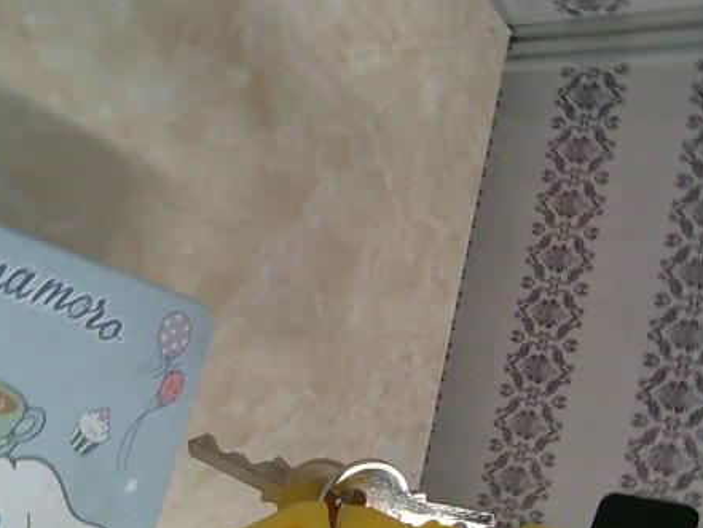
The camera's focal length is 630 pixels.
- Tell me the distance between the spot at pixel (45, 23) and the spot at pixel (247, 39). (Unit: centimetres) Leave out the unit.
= 12.0
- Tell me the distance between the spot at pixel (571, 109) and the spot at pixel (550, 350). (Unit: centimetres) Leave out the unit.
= 26.5
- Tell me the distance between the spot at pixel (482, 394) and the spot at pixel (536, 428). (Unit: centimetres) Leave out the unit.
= 6.7
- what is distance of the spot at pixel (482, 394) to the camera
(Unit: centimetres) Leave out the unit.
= 68.2
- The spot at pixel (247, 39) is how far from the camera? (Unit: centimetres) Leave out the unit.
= 34.8
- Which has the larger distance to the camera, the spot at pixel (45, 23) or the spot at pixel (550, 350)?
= spot at pixel (550, 350)
